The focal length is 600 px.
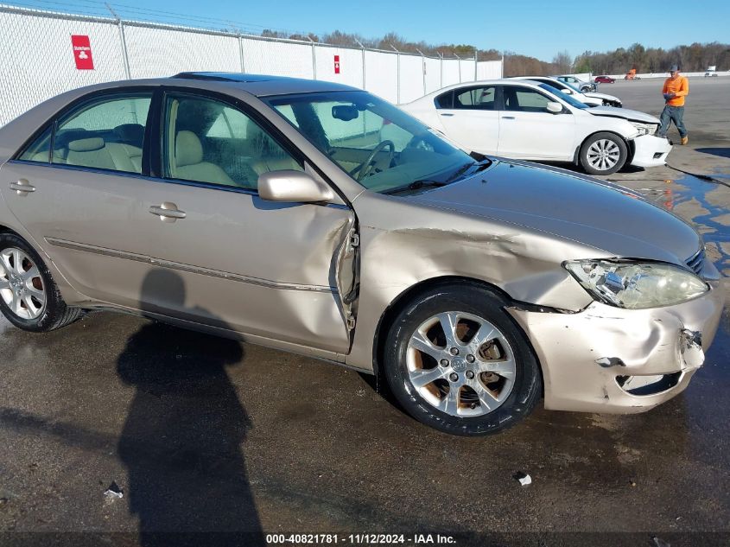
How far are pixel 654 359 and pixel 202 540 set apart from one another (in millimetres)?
1980

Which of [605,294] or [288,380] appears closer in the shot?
[605,294]

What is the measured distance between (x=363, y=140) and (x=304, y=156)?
575mm

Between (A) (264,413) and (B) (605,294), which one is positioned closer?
(B) (605,294)

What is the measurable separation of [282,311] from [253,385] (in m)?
0.64

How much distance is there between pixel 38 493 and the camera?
8.63 feet

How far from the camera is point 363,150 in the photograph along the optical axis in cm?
342

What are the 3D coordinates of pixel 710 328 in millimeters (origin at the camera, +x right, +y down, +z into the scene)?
(1566, 251, 2730)

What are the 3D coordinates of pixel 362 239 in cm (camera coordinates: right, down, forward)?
(-1, -16, 290)

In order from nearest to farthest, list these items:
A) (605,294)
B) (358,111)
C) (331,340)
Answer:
(605,294), (331,340), (358,111)

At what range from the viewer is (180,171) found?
3.42 m

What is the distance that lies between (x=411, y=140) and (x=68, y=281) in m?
2.38

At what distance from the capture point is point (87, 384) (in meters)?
3.59

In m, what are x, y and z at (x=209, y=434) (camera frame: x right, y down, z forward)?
(-0.79, 0.81, 3.05)

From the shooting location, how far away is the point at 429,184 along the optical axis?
322 centimetres

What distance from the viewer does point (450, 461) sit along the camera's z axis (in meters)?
2.80

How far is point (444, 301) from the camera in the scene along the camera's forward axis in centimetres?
276

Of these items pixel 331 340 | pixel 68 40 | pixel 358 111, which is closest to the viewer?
pixel 331 340

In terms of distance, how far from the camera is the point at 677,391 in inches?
107

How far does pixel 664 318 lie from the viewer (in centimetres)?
255

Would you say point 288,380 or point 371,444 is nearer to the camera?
point 371,444

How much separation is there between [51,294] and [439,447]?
2.81 metres

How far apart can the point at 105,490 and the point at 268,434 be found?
0.78 m
